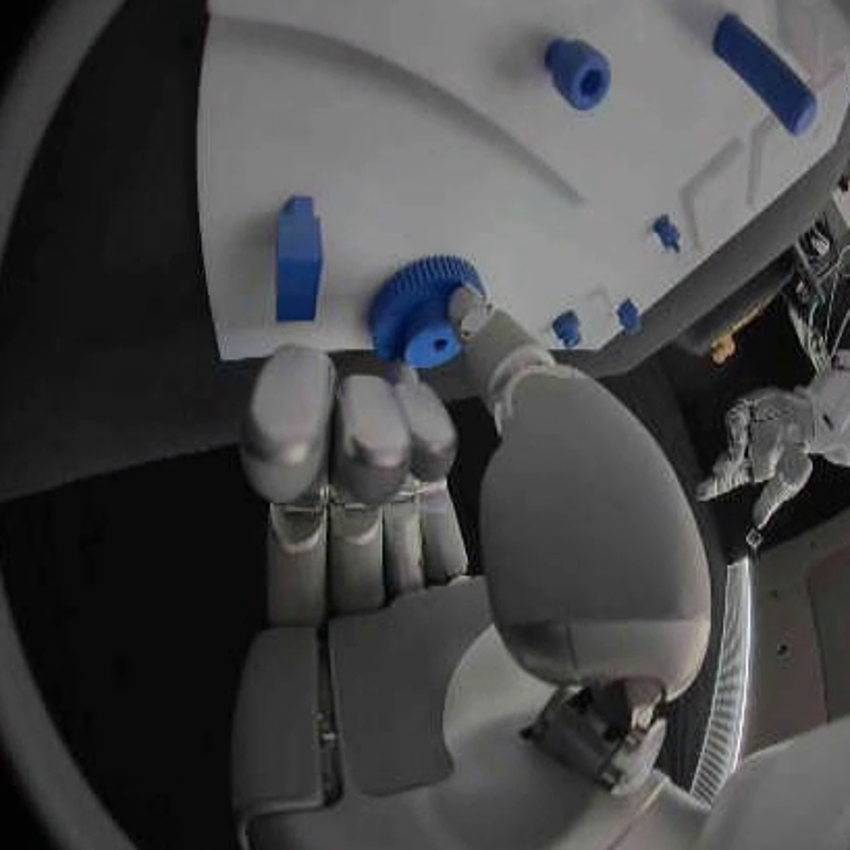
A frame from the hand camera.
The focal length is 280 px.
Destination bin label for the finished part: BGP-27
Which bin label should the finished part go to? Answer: The finished part should go to the bin labelled BGP-27.
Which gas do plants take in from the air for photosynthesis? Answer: Carbon dioxide
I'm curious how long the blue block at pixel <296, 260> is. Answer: 1.2 inches.
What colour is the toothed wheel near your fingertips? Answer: Blue
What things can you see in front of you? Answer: Robot hand, pale work surface, toothed wheel, small plastic parts, another robotic hand
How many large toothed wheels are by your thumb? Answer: There is one large toothed wheel by my thumb.
